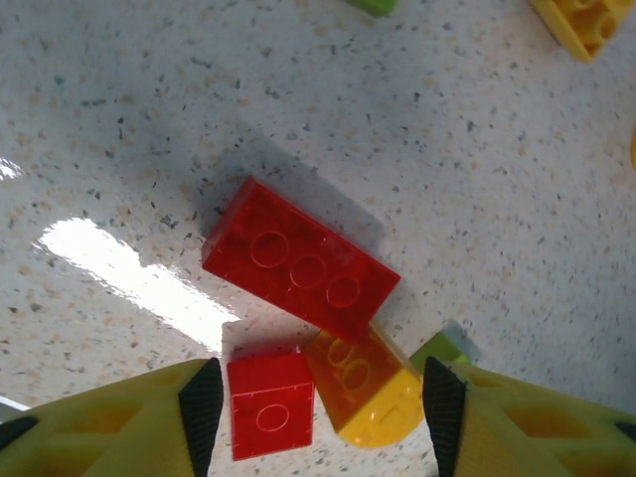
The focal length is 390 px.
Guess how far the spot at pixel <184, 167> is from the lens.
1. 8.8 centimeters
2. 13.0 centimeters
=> 2.
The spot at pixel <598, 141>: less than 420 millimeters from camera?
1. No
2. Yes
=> 2.
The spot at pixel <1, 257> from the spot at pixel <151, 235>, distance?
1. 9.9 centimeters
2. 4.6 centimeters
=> 2.
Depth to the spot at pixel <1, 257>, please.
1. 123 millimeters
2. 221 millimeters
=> 1.
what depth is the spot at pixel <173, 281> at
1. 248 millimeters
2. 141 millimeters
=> 2.
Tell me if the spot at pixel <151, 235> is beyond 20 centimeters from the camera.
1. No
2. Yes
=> 1.
